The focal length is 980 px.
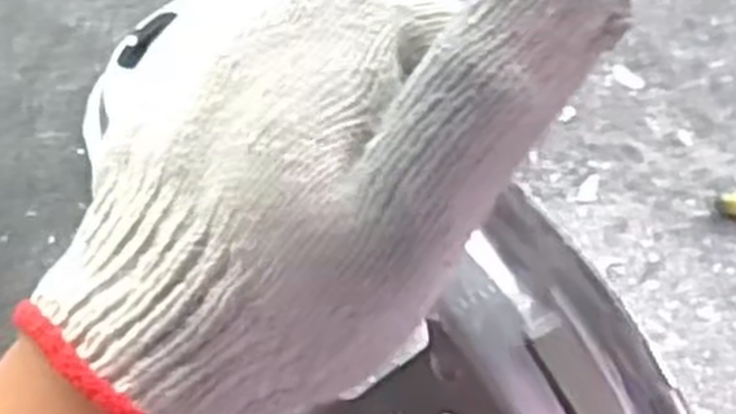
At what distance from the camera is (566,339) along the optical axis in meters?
0.232

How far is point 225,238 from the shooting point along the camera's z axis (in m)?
0.206

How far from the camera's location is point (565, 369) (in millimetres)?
228

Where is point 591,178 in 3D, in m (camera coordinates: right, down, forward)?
(0.113, -0.016, 0.544)

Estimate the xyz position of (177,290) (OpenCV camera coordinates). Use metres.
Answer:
(-0.041, 0.018, 0.210)

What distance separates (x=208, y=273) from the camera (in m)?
0.208

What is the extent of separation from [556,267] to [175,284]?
0.282 feet

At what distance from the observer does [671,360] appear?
18.39 inches

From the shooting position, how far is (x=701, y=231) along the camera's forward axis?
519 mm

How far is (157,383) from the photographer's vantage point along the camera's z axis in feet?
0.688

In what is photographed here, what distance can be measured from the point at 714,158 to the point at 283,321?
40.1cm

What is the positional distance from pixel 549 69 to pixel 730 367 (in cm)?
31.3

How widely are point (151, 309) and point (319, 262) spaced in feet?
0.134

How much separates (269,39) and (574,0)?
64 millimetres

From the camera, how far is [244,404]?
221 millimetres

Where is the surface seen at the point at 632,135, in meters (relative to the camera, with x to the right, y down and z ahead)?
(0.140, -0.040, 0.567)

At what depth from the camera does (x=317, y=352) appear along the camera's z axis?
213 mm
